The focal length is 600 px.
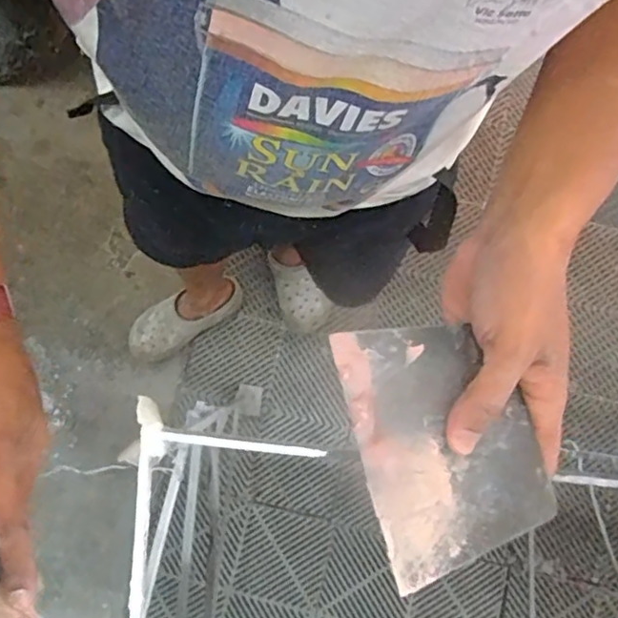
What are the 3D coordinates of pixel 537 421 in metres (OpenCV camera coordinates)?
(0.129, 0.064, 0.345)

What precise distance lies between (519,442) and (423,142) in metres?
0.19

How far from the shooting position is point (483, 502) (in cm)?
33.8

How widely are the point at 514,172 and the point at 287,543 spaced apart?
3.717 feet

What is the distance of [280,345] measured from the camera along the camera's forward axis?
137.1cm

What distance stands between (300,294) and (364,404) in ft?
3.25

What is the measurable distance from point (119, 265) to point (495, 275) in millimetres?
1202

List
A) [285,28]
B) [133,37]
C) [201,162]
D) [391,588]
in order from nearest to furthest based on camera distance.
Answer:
[285,28], [133,37], [201,162], [391,588]

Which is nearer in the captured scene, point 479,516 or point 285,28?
point 285,28

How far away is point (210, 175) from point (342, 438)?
38.99 inches

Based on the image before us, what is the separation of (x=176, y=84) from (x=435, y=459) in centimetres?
26.1

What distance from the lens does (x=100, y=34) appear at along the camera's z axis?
0.34 m

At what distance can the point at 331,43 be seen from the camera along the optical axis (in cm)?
29.3

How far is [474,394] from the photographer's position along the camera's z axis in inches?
12.94

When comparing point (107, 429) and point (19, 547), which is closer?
point (19, 547)

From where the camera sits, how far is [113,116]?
53.0 cm

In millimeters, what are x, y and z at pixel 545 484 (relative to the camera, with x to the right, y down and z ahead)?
(133, 100, 344)

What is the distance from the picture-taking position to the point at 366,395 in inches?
13.28

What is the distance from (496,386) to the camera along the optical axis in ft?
1.06

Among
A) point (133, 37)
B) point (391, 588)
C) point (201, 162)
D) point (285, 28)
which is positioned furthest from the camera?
point (391, 588)

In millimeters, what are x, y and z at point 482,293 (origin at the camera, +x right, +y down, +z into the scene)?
(93, -8, 330)

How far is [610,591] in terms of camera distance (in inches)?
50.70

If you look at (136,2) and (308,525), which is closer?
(136,2)
